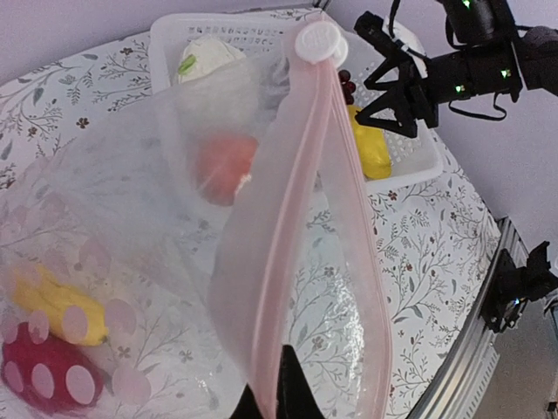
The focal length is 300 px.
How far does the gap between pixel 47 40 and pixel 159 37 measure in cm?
21.0

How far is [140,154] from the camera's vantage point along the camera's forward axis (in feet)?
1.016

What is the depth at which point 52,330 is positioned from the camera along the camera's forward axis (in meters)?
0.186

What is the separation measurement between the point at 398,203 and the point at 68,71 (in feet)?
1.765

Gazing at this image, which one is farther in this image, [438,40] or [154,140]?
[438,40]

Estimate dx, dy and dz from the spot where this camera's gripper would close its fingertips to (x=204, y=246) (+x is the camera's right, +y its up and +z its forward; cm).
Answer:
(-7.3, 1.0, 20.1)

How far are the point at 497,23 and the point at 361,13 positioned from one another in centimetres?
50.3

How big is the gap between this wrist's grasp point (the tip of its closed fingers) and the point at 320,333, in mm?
248

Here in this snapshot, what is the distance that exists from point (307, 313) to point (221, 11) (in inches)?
21.73

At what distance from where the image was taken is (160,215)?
295 millimetres

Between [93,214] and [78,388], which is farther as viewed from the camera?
[93,214]

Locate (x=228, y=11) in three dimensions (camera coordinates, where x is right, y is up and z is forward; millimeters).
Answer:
(-95, 389, 507)

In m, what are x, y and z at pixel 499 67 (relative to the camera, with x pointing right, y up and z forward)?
(0.233, 0.145, 0.228)

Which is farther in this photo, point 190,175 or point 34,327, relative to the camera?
point 190,175

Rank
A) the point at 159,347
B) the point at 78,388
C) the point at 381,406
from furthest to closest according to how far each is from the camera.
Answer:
1. the point at 381,406
2. the point at 159,347
3. the point at 78,388

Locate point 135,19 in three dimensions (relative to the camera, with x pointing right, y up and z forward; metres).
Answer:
(-0.229, 0.302, 0.381)

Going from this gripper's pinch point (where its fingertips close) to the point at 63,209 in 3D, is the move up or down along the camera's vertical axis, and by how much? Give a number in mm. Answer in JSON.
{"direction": "up", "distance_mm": 48}

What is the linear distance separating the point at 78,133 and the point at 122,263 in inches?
6.76

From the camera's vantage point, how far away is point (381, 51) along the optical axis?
0.283 m

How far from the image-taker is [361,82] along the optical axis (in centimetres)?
44.7

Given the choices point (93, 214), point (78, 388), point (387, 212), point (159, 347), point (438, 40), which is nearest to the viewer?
point (78, 388)

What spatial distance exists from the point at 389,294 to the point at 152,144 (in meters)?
0.356

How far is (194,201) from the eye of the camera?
0.986 feet

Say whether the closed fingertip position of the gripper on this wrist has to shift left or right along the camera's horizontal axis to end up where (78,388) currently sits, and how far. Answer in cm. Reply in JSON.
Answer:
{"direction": "left", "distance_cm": 15.7}

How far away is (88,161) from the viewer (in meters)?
0.289

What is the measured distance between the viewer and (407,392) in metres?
0.326

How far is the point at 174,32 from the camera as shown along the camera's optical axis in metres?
0.286
